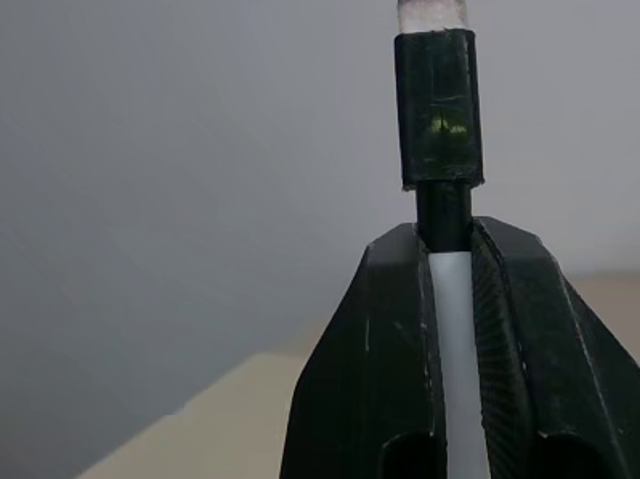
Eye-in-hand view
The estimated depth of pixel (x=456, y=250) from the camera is 9.8cm.
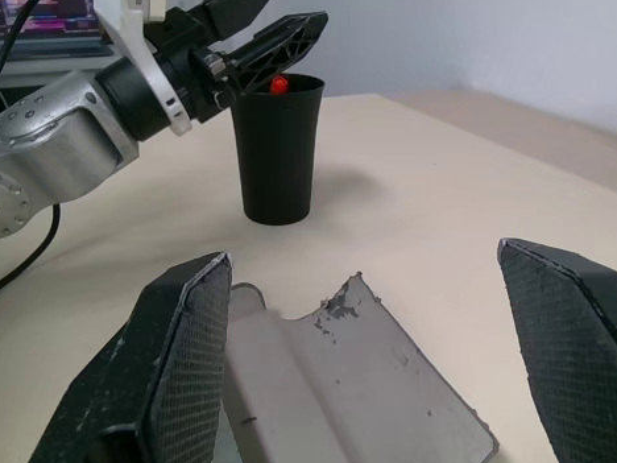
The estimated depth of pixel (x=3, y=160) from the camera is 28.3cm.
